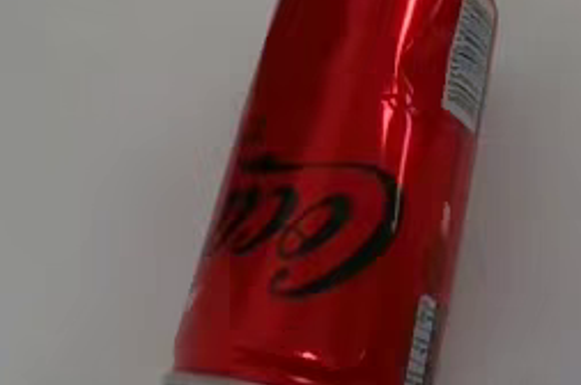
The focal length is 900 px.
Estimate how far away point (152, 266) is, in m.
0.232
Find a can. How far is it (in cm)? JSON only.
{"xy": [327, 264], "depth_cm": 16.6}
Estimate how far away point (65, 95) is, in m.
0.267
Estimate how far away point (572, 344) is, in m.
0.195
